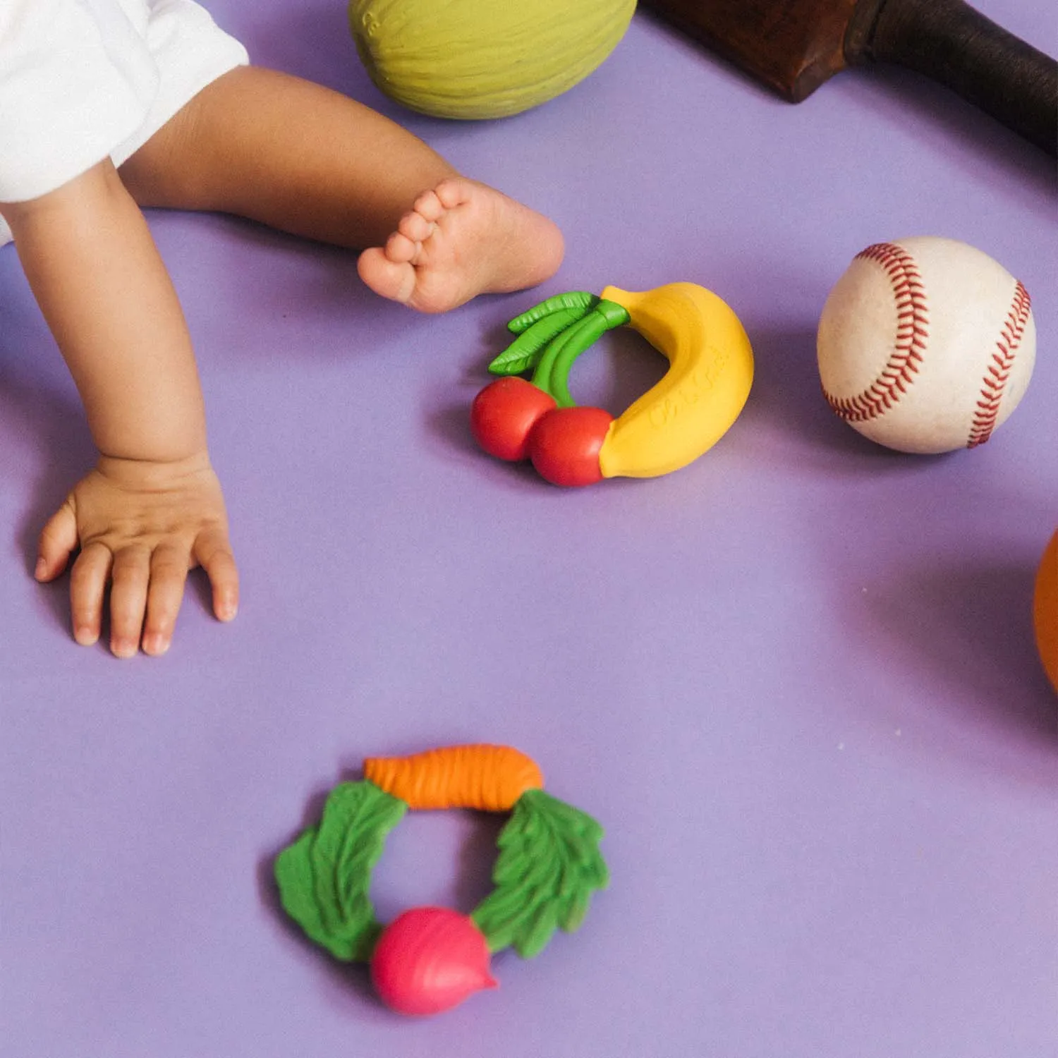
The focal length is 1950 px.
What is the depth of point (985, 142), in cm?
82.2
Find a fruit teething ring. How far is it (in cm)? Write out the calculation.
Position in the image: (440, 935)
Endpoints: (285, 907), (599, 837)
Apparent size = √((599 − 285)² + (907 − 837)²) = 322 px
True size ≈ 9.7 cm
Distance from the camera = focal length × true size / apparent size = 1950 × 9.7 / 322 = 58.7 cm
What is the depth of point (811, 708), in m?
0.635
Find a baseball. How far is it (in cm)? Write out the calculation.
Position in the image: (925, 344)
Endpoints: (819, 357), (1035, 331)
Apparent size = √((1035 − 819)² + (357 − 331)²) = 218 px
True size ≈ 7.3 cm
Distance from the camera = focal length × true size / apparent size = 1950 × 7.3 / 218 = 65.3 cm
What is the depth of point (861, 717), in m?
0.633
